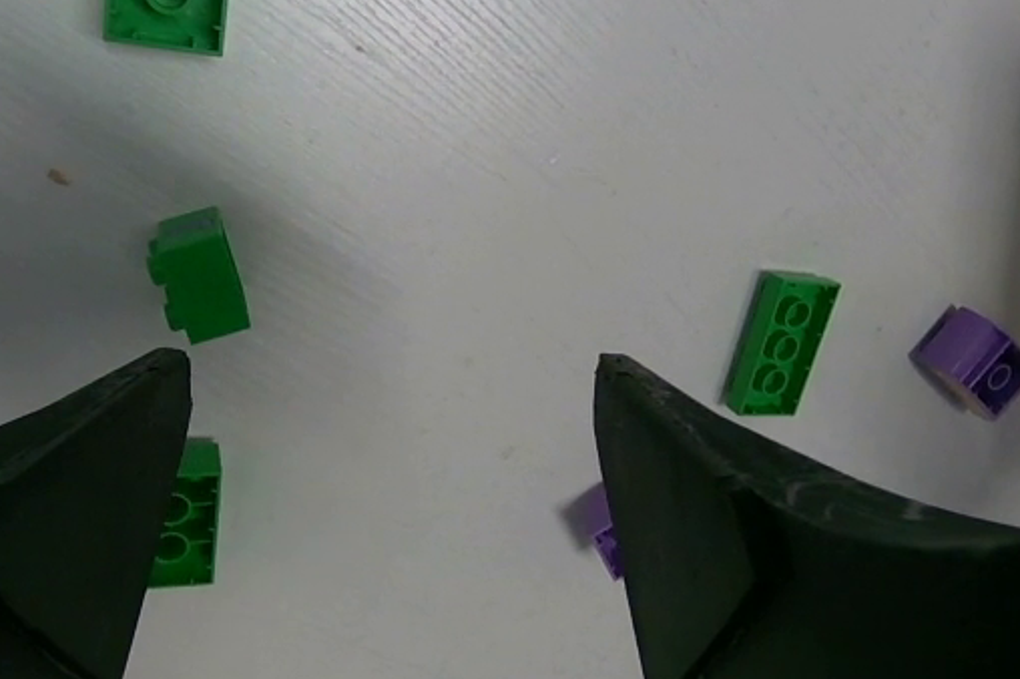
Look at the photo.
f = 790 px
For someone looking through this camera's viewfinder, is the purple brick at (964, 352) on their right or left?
Right.
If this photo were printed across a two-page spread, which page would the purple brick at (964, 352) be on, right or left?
Right.
